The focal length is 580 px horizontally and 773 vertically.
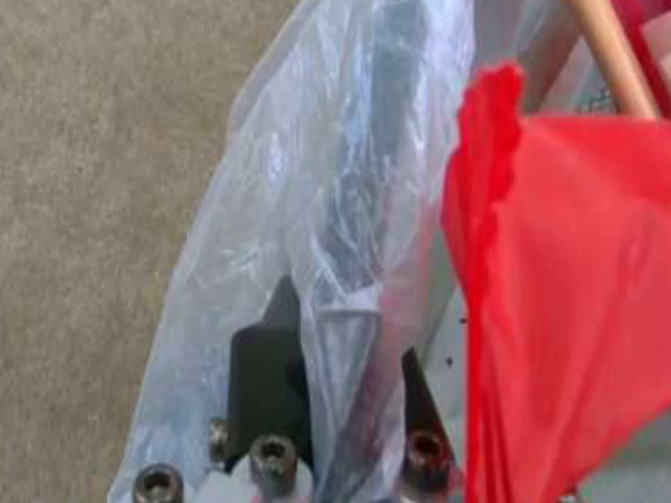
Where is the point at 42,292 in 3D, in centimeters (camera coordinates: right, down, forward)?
(-21.4, 2.2, 39.9)

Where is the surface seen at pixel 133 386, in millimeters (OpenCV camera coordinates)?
(-142, 71, 390)

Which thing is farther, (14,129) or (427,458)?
(14,129)

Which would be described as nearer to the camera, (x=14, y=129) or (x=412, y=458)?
(x=412, y=458)

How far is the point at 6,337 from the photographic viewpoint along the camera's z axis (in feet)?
1.249

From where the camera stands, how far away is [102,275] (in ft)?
1.365

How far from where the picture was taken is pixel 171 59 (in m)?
0.505

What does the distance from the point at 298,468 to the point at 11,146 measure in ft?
1.411

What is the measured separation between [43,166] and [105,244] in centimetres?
7.3

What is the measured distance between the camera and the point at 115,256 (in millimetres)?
424

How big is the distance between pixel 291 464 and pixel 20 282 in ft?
1.229

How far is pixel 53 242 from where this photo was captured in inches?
16.37

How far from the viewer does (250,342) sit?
0.390ft

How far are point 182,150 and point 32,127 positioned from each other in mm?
122

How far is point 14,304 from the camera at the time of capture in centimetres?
39.1

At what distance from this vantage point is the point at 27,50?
0.474m

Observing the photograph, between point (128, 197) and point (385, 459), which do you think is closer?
point (385, 459)

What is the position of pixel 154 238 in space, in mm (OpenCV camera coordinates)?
(-140, -8, 438)

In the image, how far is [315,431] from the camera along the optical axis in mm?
106

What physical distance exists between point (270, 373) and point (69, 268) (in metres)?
0.350

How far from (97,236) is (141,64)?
13.2cm
